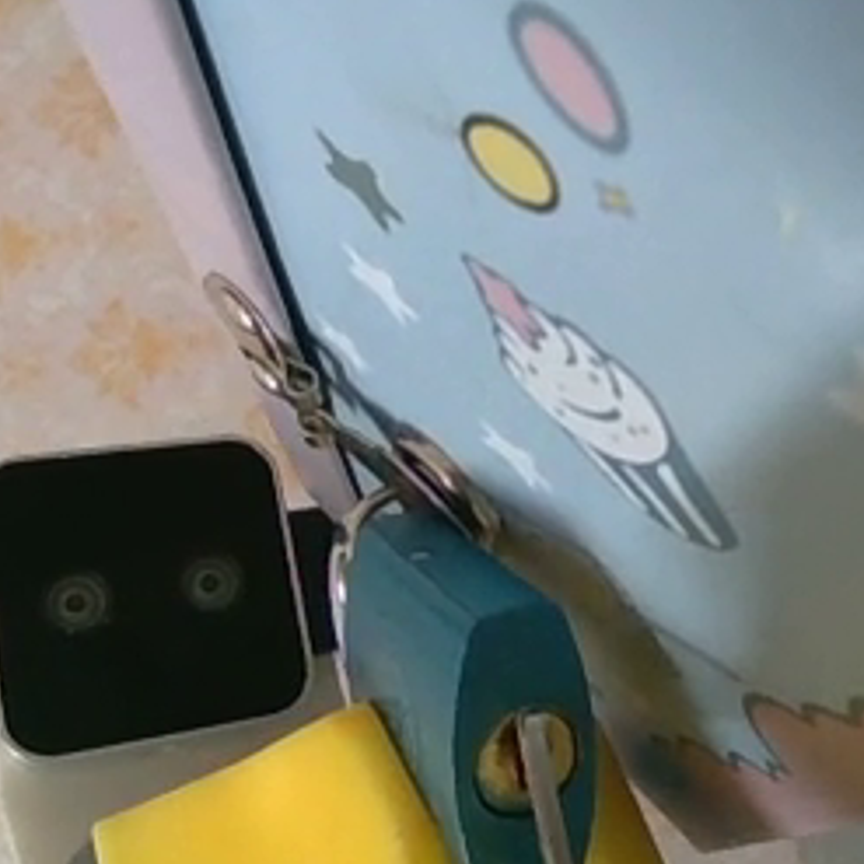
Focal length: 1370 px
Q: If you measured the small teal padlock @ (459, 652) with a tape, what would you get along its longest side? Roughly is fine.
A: 3 cm
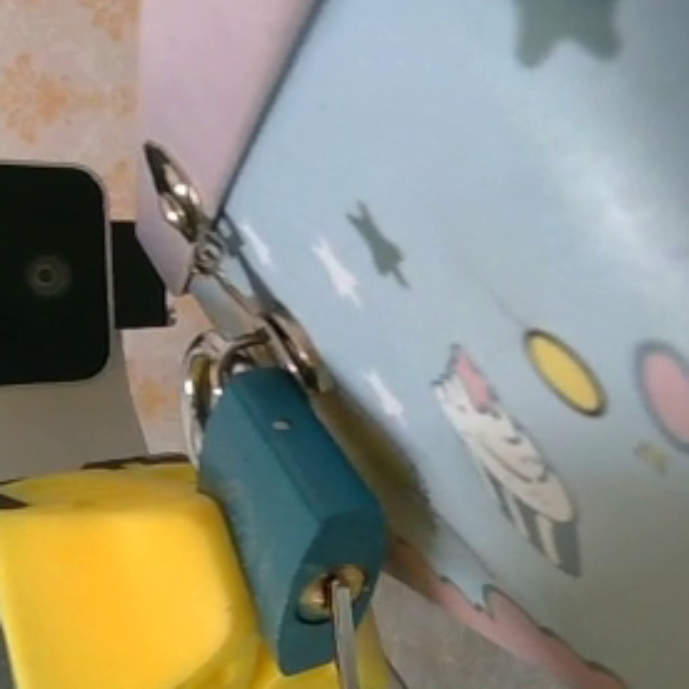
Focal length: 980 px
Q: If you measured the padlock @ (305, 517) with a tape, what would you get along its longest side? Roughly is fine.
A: 3 cm
